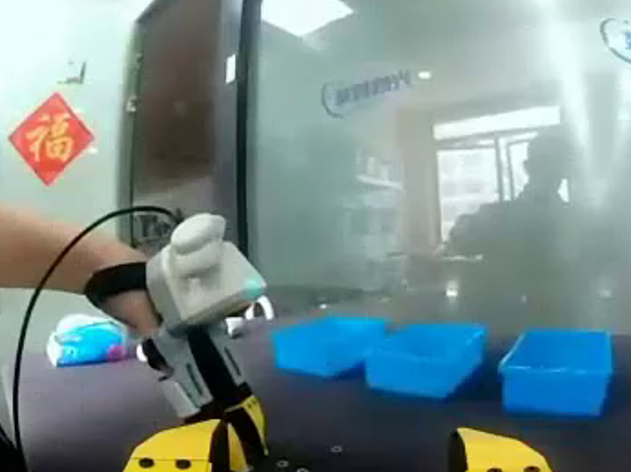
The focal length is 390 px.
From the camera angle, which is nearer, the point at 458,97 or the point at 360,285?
the point at 458,97

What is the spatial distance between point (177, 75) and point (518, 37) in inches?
54.50

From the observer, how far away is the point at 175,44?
1527 mm

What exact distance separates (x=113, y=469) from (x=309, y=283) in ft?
2.377

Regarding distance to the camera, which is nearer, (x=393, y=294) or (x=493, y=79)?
(x=493, y=79)

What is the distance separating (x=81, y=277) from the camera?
0.267m

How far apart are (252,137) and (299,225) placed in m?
0.316

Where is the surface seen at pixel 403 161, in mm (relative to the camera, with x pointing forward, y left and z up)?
(774, -181, 156)

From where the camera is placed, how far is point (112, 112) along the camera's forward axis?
1.678 m

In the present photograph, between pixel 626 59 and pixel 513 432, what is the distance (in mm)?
645

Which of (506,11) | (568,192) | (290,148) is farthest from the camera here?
(290,148)

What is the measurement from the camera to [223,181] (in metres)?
1.090

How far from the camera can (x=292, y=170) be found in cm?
98.4

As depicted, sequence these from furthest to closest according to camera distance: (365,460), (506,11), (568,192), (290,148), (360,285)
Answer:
(290,148) > (360,285) > (506,11) > (568,192) > (365,460)

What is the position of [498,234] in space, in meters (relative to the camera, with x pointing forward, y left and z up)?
(0.648, -0.332, 0.005)

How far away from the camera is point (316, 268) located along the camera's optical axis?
0.940m

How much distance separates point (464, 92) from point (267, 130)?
22.06 inches

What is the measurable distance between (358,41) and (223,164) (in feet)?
1.685

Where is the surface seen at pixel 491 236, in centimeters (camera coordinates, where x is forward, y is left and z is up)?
(65.7, -32.1, 0.1)

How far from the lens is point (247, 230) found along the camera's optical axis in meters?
1.081

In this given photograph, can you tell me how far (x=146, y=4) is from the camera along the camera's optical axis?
1629 mm

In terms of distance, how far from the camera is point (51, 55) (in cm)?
143.5

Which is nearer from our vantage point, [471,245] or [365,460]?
[365,460]
